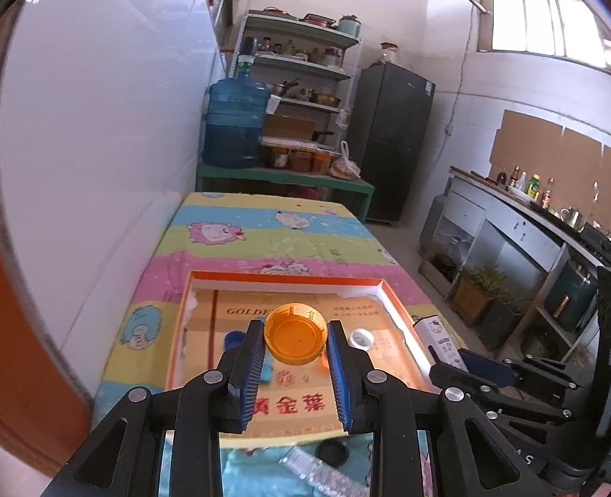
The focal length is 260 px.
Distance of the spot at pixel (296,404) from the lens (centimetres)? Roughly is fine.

22 centimetres

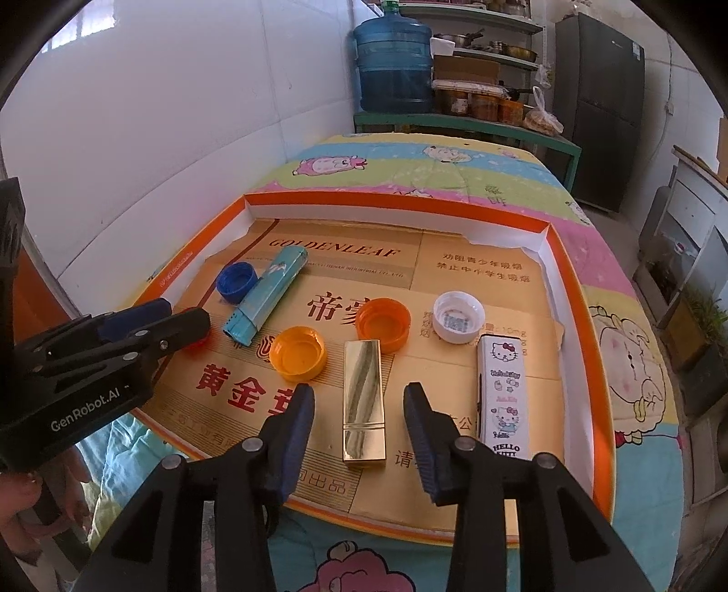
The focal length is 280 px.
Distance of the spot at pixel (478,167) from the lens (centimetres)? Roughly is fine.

37 centimetres

